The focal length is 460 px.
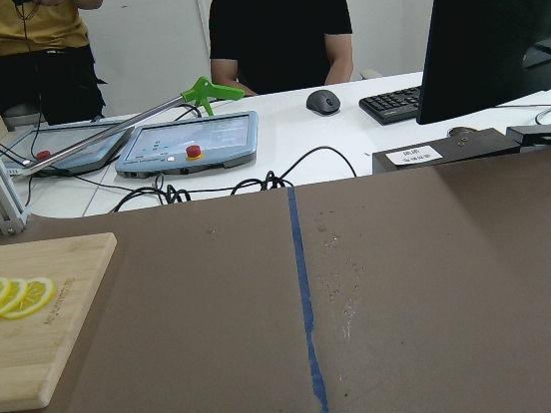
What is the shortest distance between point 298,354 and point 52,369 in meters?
0.223

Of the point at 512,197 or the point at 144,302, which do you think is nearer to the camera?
the point at 144,302

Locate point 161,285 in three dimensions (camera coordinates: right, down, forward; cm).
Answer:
(-12.8, 8.9, 52.2)

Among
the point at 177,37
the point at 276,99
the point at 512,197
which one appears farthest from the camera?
the point at 177,37

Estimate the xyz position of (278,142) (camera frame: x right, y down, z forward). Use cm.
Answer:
(0.8, -14.4, 103.0)

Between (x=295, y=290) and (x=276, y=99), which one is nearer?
(x=295, y=290)

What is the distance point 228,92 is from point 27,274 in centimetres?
72.5

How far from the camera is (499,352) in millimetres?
389

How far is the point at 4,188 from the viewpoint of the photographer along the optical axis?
0.609 meters

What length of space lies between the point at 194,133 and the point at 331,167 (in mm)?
346

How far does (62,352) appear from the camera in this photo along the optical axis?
0.440 meters

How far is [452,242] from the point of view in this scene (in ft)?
1.690

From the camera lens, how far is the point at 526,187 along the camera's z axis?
58.5 centimetres

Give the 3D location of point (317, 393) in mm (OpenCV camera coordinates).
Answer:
(35, 155, 382)

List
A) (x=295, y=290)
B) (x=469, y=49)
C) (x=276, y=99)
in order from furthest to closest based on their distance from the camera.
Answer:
(x=276, y=99), (x=469, y=49), (x=295, y=290)

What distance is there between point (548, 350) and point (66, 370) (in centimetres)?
43.3

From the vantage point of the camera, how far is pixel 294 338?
1.419ft

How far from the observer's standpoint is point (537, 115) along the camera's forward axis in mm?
966

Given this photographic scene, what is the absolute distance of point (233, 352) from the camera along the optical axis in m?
0.429

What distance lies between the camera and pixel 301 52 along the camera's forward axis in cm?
154.2

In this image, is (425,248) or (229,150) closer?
(425,248)

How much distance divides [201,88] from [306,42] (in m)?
0.577

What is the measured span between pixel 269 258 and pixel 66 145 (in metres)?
0.765
